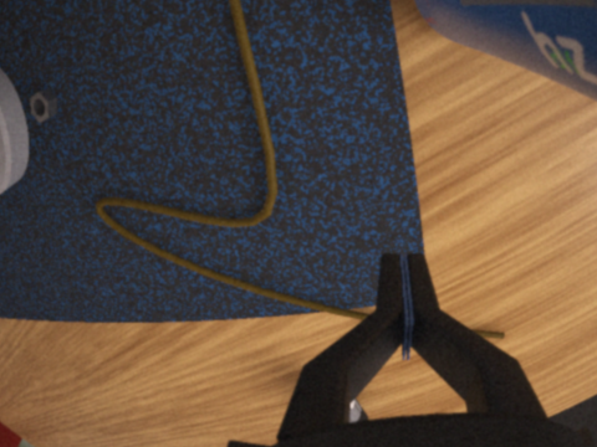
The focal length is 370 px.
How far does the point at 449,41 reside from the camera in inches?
5.24

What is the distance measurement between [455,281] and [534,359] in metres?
0.124

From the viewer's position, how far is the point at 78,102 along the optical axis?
174mm

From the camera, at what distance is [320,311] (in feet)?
0.741

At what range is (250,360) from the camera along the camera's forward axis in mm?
271

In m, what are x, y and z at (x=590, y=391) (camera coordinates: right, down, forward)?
(0.287, 0.181, 0.261)

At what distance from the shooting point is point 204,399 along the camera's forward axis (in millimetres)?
321

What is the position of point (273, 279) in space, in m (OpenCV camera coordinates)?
(-0.016, 0.033, 0.217)

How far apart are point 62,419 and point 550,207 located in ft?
2.380

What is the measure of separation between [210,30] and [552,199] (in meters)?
0.193

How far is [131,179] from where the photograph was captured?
19.4 centimetres

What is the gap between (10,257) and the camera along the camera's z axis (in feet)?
0.855

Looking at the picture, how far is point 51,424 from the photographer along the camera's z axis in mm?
531

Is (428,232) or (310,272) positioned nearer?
(428,232)

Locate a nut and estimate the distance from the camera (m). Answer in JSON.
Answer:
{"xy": [39, 106], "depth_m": 0.174}

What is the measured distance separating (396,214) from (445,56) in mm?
82
